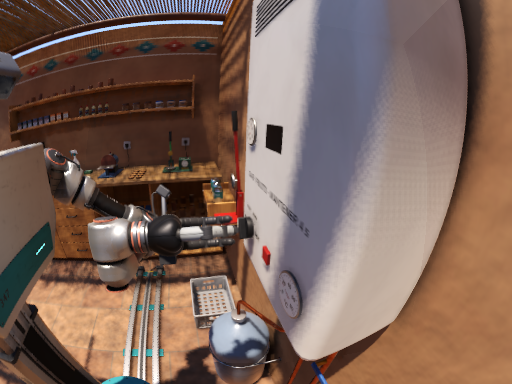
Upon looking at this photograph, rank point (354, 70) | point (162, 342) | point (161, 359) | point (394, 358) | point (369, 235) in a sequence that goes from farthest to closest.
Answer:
point (162, 342) > point (161, 359) > point (394, 358) > point (369, 235) > point (354, 70)

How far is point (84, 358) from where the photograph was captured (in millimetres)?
843

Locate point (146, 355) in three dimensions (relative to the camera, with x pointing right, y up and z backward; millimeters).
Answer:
(-724, -1080, -1029)

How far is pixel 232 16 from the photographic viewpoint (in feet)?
4.762

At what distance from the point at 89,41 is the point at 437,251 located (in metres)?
3.062

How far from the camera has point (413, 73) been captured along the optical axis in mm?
119

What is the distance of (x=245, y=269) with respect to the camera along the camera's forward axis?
1435mm

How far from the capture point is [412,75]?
119 mm

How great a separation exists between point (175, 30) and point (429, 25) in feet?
8.417

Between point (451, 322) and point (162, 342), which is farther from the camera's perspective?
point (162, 342)

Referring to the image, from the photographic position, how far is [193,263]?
6.773ft

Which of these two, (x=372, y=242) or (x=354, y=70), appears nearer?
(x=354, y=70)

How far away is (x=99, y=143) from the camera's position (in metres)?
1.985

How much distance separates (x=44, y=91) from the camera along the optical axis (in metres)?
1.508

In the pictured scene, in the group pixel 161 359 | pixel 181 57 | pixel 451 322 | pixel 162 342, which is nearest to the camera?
pixel 451 322

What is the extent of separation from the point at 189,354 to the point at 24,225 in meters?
1.334

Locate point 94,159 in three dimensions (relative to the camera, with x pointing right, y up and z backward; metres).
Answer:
(-1.863, 0.375, -2.020)

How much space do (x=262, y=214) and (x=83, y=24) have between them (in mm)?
2820

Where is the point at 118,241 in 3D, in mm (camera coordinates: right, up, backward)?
(-235, -85, -315)

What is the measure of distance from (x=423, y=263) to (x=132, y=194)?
2662 millimetres

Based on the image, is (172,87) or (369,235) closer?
(369,235)

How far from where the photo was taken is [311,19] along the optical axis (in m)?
0.162

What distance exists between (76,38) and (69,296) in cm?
273.4
